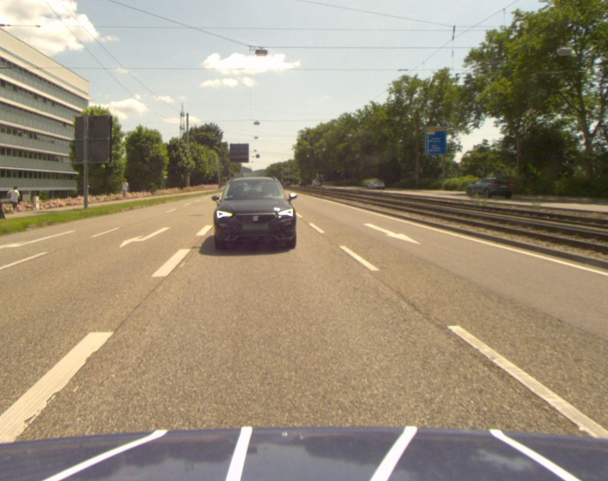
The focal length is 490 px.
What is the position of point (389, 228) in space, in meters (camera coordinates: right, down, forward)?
(2.61, -0.44, 16.03)

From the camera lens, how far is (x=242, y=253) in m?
10.9

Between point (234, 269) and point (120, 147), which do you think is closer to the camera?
point (234, 269)

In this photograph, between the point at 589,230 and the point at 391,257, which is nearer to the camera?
the point at 391,257

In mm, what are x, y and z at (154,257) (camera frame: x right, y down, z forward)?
(-3387, 353, 10637)

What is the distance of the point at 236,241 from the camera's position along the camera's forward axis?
10.0 meters

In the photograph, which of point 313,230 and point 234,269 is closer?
point 234,269

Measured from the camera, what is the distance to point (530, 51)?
3888cm

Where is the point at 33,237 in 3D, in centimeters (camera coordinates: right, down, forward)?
(-879, -7, 1484)

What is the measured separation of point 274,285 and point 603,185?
1406 inches

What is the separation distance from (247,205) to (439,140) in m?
55.0

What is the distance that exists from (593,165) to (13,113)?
247ft

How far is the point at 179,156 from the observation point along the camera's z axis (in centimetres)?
6224

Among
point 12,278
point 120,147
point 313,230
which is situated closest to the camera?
point 12,278

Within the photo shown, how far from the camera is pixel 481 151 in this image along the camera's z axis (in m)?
69.9

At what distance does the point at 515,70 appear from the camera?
38831 millimetres

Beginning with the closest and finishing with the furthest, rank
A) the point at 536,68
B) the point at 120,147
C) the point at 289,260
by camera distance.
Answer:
the point at 289,260
the point at 536,68
the point at 120,147

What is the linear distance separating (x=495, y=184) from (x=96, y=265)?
3246 cm

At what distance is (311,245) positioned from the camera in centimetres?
1212

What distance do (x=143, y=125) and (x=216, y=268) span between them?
4696 cm

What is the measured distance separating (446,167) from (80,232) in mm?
66176

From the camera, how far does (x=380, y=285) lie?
7671 millimetres

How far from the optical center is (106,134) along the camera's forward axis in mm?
26234
